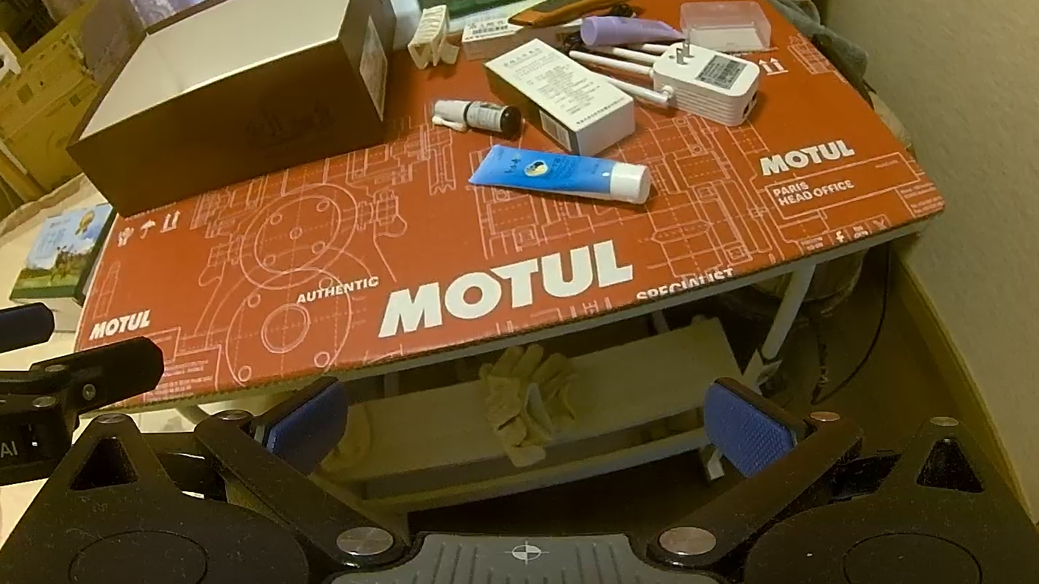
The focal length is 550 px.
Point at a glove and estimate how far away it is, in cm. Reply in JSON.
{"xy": [527, 396], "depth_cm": 69.8}
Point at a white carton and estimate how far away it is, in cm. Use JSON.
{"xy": [560, 95], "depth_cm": 43.9}
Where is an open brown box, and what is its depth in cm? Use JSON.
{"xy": [247, 95], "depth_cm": 42.8}
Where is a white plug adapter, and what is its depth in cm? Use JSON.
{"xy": [707, 84], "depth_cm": 42.5}
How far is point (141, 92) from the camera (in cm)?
56.5
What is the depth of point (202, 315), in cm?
40.8
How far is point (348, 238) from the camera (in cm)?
43.3
